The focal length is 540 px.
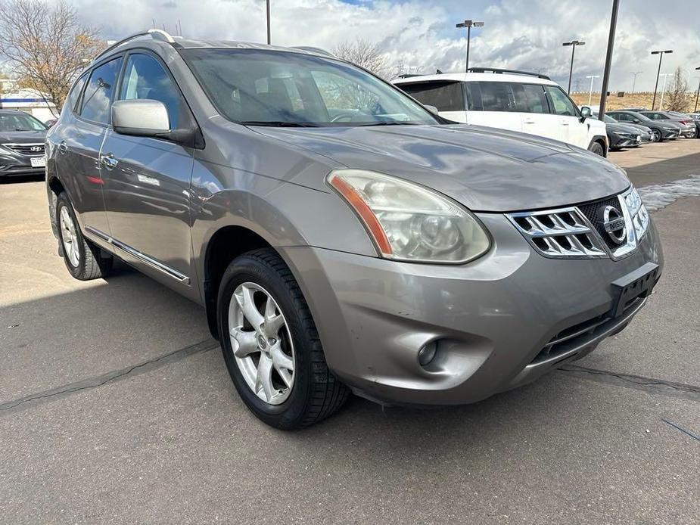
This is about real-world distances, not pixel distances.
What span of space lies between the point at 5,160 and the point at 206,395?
9.87 meters

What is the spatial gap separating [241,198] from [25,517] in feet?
4.48

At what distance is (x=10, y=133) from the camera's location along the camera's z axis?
35.4 feet

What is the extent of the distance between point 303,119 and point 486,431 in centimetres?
172

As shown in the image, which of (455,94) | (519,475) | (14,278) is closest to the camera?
(519,475)

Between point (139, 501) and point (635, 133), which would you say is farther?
point (635, 133)

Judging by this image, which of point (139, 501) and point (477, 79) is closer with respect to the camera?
point (139, 501)

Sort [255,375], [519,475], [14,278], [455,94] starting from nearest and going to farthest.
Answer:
[519,475] < [255,375] < [14,278] < [455,94]

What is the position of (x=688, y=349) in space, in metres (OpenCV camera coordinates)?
(1.94, 0.50, 3.09)

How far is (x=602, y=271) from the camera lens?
6.29ft

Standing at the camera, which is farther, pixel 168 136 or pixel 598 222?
pixel 168 136

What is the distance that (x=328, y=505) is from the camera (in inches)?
75.4

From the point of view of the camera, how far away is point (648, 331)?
334cm

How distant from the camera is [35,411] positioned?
2510mm

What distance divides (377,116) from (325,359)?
1644mm

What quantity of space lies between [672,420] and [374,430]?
131 centimetres

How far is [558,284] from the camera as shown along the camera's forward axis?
1784 millimetres

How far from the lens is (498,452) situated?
7.18ft

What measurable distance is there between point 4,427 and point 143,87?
6.37 feet

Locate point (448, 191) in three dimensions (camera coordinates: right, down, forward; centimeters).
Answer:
(33, -24, 183)

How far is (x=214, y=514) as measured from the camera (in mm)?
1881

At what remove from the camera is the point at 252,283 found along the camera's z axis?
2.22m

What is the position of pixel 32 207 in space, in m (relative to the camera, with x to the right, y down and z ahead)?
(-4.66, -0.81, 7.91)
